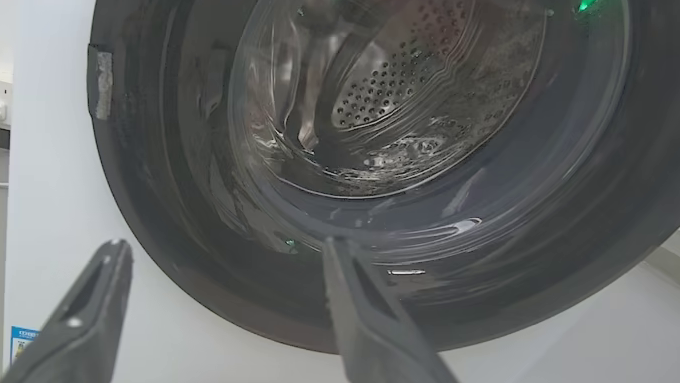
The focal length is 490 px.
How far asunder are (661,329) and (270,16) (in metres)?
1.369

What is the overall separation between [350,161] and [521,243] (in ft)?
0.579

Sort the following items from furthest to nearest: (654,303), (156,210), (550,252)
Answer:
(654,303) > (550,252) > (156,210)

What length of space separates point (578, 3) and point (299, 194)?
0.878ft

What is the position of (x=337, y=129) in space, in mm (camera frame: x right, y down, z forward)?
(-4, -58, 476)

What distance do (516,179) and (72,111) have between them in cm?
39.9

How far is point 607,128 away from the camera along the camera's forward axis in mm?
451

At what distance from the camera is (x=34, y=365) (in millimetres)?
63

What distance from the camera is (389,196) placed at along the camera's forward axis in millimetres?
524

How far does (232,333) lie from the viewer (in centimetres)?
52.5

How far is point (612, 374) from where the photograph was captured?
1099 mm

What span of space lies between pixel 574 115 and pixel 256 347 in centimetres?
38.8

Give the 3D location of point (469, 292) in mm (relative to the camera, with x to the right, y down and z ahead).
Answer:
(124, 100, 507)

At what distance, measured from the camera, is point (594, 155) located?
0.462m

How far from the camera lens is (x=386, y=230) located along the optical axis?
509 mm

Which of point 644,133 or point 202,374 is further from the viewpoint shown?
point 202,374

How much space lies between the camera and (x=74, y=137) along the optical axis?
363mm

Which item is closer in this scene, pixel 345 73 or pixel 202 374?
pixel 345 73

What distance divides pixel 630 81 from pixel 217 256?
361mm

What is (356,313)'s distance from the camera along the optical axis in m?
0.083

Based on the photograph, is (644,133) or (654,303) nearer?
(644,133)

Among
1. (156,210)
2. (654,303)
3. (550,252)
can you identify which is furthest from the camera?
(654,303)

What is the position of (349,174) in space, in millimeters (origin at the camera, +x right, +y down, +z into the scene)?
(7, -16, 503)
